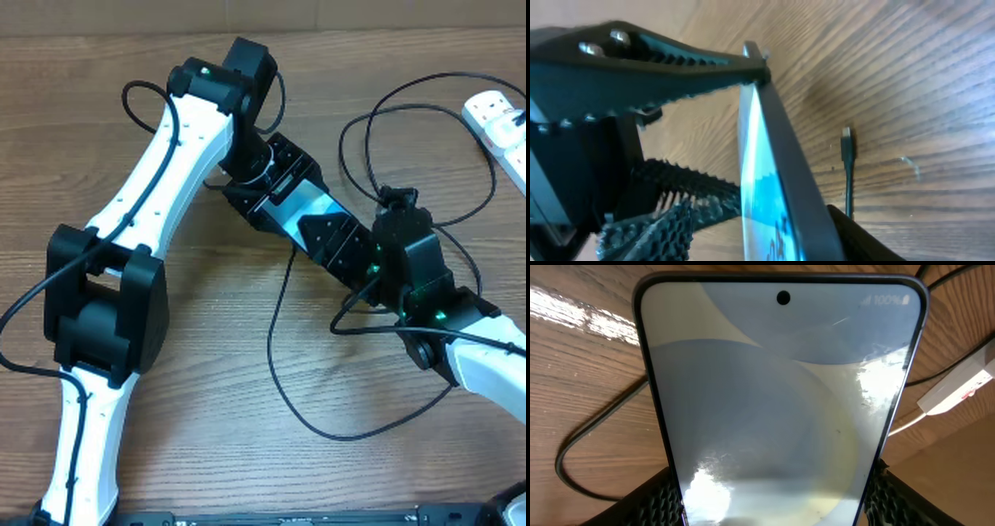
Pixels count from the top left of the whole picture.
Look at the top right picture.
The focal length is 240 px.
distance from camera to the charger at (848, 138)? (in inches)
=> The depth is 7 inches.
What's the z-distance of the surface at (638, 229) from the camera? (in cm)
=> Around 12 centimetres.
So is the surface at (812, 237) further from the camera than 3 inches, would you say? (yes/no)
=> no
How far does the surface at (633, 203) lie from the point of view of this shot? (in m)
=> I'd say 0.13 metres.
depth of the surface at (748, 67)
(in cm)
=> It's roughly 9 centimetres from the lens.
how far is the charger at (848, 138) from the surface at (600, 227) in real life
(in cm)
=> About 17 centimetres apart.
